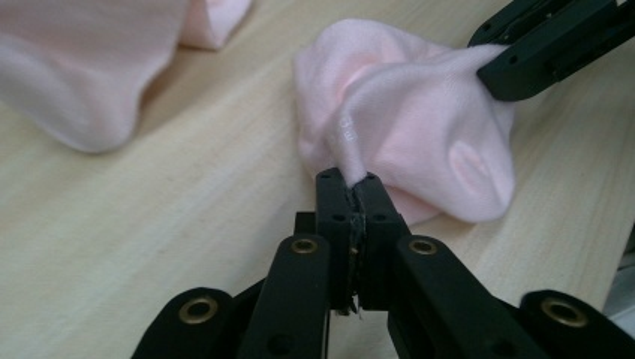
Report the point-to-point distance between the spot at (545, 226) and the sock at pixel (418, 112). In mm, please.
about 78 millimetres

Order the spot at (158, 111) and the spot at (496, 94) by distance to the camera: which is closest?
the spot at (496, 94)

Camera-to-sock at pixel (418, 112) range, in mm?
about 108 millimetres

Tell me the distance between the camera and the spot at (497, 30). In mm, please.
about 116 millimetres

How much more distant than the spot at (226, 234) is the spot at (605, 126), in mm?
about 40 millimetres

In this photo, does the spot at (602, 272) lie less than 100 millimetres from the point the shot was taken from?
no

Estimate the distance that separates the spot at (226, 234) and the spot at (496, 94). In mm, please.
about 107 millimetres

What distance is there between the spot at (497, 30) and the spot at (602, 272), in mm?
about 102 millimetres

